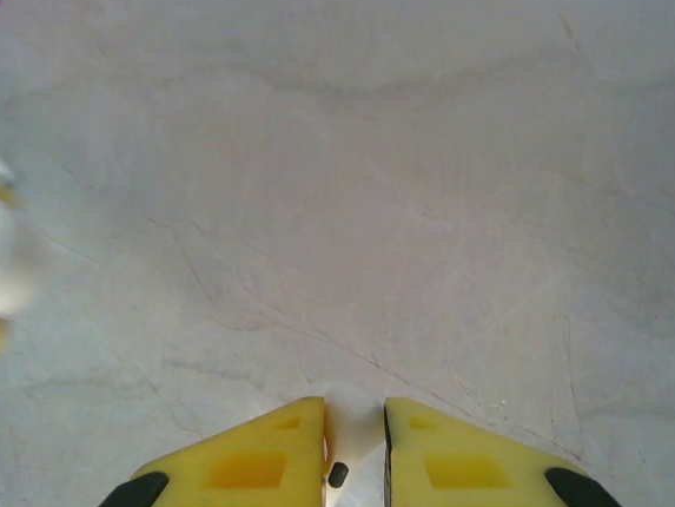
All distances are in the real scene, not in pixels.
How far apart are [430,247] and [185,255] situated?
0.525 ft

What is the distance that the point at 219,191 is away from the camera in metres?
0.30

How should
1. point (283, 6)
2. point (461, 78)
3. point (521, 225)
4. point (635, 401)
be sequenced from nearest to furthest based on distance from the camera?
point (635, 401), point (521, 225), point (461, 78), point (283, 6)

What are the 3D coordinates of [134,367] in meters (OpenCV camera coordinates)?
(-0.131, 0.073, 0.301)

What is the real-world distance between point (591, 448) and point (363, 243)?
0.14 m

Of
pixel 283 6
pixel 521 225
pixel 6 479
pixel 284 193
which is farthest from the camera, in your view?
pixel 6 479

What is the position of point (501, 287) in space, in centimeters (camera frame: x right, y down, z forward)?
(7.7, 1.6, 21.7)

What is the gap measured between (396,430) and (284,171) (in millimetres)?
224

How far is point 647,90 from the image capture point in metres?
0.21

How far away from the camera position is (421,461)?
66 millimetres

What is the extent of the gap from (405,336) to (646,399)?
0.10 metres

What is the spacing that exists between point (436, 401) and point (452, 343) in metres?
0.03

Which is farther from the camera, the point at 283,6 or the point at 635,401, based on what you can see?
the point at 283,6

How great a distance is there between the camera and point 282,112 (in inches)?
11.44

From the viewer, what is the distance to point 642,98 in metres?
0.21

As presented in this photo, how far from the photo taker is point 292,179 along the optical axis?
0.910 feet

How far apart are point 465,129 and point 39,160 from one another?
0.35m

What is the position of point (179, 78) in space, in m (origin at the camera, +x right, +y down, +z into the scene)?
(-0.115, -0.127, 0.336)

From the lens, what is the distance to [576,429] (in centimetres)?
19.3

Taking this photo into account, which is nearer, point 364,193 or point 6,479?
point 364,193

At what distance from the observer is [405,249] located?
240 millimetres

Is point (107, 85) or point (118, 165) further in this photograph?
point (107, 85)

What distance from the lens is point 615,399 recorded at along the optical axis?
0.19 meters
